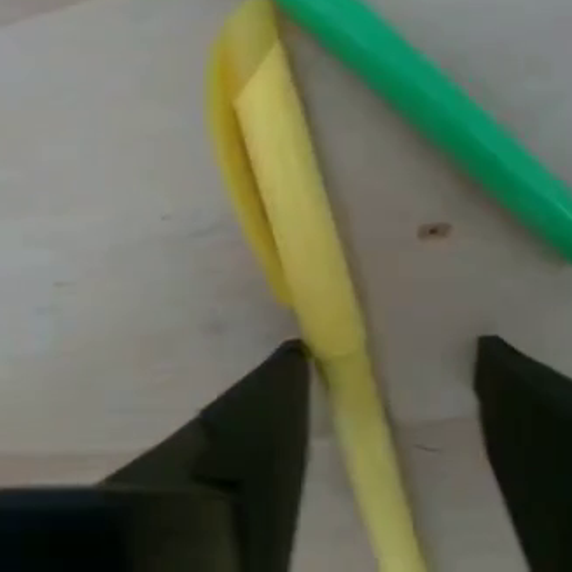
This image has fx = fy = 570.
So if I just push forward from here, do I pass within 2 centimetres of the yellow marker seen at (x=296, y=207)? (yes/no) no
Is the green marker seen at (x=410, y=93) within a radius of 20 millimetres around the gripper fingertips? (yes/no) no
